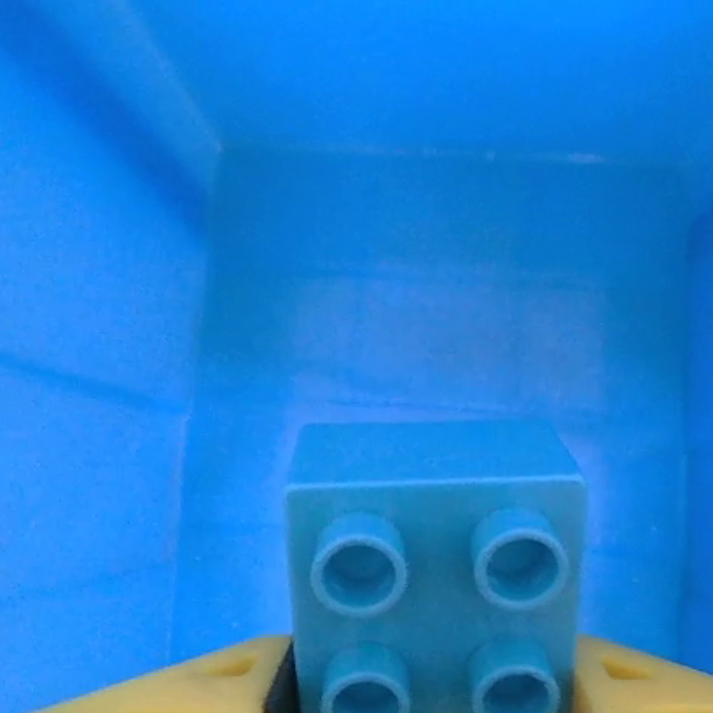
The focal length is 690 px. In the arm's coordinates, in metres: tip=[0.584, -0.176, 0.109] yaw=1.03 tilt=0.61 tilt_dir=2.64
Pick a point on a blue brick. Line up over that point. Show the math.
Blue brick: at (436, 572)
Where the gripper would land: (427, 673)
Error right in the picture ≈ 0.002 m
Error up in the picture ≈ 0.015 m
Picture right, in the arm's axes = (cos(yaw), sin(yaw)) = (cos(1.03), sin(1.03)) = (0.515, 0.857)
Picture up, in the arm's axes = (-sin(yaw), cos(yaw)) = (-0.857, 0.515)
Move = error right · picture right + error up · picture up = 0.002 · (0.515, 0.857) + 0.015 · (-0.857, 0.515) = (-0.012, 0.009) m
Target = tip + move = (0.584, -0.176) + (-0.012, 0.009) = (0.572, -0.167) m
Distance to move = √((-0.012)² + 0.009²) = 0.015 m
Lined up before the move (within 0.02 m)? 0.015 < 0.02, so yes
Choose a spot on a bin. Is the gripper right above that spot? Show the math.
Bin: at (25, 345)
Where the gripper would land: (427, 673)
Error right in the picture ≈ -0.066 m
Error up in the picture ≈ 0.049 m
Picture right, in the arm's axes = (cos(yaw), sin(yaw)) = (cos(1.03), sin(1.03)) = (0.515, 0.857)
Picture up, in the arm's axes = (-sin(yaw), cos(yaw)) = (-0.857, 0.515)
Move = error right · picture right + error up · picture up = -0.066 · (0.515, 0.857) + 0.049 · (-0.857, 0.515) = (-0.076, -0.031) m
Target = tip + move = (0.584, -0.176) + (-0.076, -0.031) = (0.508, -0.207) m
Distance to move = √((-0.076)² + (-0.031)²) = 0.082 m
Lined up (within 0.02 m)? 0.082 ≥ 0.02, so no
